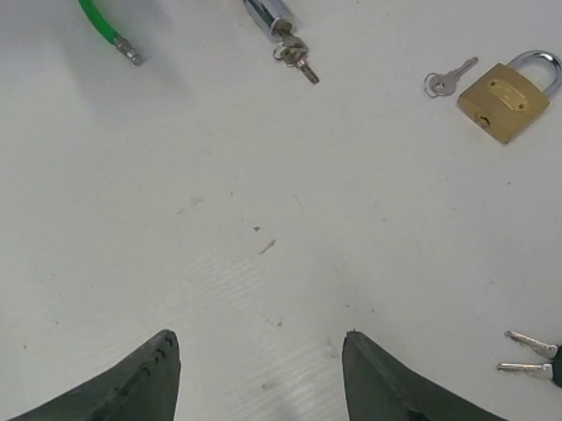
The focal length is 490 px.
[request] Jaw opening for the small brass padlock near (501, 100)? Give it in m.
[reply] 0.047m
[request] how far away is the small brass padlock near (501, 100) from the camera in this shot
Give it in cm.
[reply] 34.1cm
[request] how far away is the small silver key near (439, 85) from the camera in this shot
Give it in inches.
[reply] 14.5in
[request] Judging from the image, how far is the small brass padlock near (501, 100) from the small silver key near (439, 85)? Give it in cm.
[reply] 4.9cm
